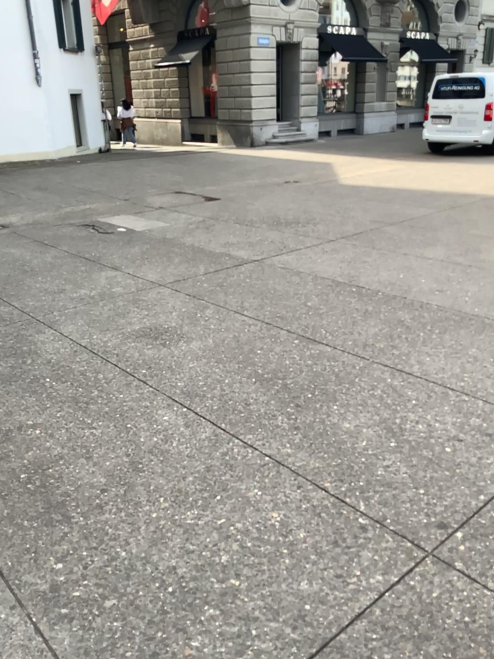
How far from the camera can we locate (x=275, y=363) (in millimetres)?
3404

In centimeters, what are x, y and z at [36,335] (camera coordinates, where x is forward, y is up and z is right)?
(395, -4, -141)

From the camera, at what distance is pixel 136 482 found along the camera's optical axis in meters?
2.41

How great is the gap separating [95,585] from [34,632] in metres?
0.22

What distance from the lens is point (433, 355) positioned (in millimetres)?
3430

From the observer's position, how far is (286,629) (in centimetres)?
173

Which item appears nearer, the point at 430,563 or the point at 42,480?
the point at 430,563

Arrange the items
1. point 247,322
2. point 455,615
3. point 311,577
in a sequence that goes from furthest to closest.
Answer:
point 247,322, point 311,577, point 455,615

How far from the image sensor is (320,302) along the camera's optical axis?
4355 mm

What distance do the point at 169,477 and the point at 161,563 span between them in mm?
484

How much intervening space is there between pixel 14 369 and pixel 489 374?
2.69m

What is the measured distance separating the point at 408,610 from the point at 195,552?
2.35ft

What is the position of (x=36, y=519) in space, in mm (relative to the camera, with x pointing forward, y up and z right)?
(2221, -714, -791)

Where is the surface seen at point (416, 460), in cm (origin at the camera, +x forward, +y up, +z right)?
(247, -55, 72)

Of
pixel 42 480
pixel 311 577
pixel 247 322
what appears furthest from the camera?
pixel 247 322

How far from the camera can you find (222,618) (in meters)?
1.77

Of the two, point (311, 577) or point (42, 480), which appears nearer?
point (311, 577)

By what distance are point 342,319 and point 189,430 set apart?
1.65 metres

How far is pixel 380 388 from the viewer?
3081 millimetres

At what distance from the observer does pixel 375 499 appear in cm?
226

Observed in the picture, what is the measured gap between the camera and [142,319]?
4.15m

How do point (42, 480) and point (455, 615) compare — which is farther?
point (42, 480)

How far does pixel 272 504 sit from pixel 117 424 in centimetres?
96
